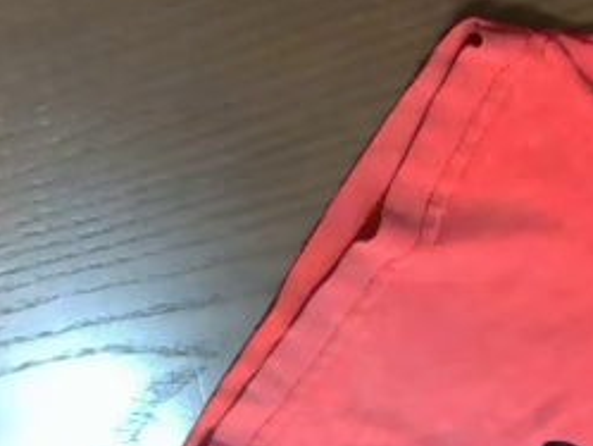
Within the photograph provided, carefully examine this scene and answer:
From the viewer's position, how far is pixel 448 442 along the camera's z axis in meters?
0.271

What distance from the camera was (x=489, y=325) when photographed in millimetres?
263

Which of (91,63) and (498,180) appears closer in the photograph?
(91,63)

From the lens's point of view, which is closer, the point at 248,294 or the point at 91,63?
the point at 91,63

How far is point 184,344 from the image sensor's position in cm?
25.1

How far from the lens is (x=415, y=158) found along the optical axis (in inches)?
9.67

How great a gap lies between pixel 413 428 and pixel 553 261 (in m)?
0.070

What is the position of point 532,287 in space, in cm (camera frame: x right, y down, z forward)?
(7.2, 2.0, 26.2)

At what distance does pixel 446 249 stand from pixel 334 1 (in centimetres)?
8.4

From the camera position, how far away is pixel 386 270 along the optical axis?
253mm

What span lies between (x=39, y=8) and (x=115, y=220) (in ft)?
0.225

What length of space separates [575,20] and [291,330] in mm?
125

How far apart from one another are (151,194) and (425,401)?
113 millimetres

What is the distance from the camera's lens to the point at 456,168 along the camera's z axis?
0.248 meters

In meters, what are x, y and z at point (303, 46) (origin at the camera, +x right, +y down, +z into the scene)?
(0.001, -0.052, 0.235)

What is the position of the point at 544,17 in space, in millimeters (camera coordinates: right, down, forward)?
(70, -60, 244)

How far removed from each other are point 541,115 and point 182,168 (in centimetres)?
10.8

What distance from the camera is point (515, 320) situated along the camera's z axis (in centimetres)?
26.4

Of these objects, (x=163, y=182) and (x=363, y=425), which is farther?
(x=363, y=425)

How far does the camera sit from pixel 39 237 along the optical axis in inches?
9.29

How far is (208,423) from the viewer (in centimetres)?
25.8
